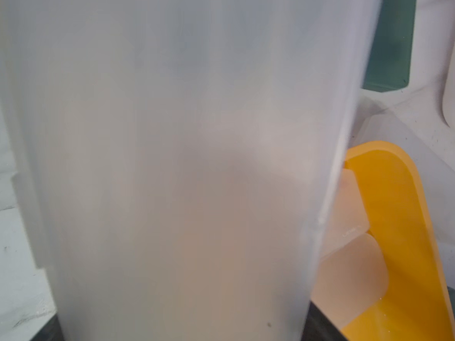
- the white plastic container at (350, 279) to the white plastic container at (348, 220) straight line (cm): 6.2
